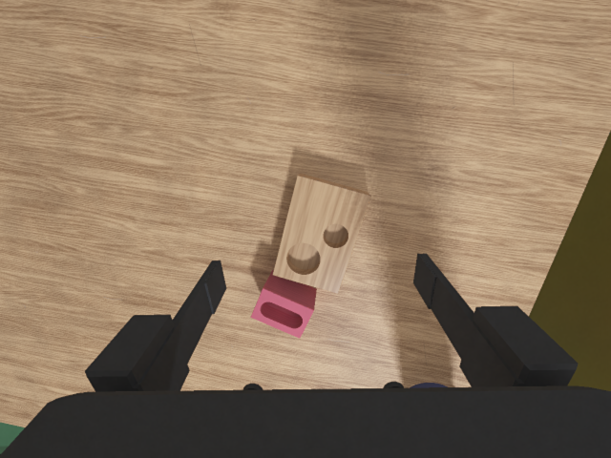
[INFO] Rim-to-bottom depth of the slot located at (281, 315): 2.5cm
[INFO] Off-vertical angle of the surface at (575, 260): 0 deg
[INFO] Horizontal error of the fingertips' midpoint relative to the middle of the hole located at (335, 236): 3.6cm
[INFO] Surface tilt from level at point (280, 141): 0 deg
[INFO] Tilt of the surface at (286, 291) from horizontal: 90 deg
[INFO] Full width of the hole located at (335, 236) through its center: 3.0cm
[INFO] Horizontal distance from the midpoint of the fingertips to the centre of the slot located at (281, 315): 14.2cm
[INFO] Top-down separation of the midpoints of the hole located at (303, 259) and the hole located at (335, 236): 4.9cm
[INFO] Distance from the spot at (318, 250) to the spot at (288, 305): 7.7cm
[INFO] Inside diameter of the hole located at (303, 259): 4.2cm
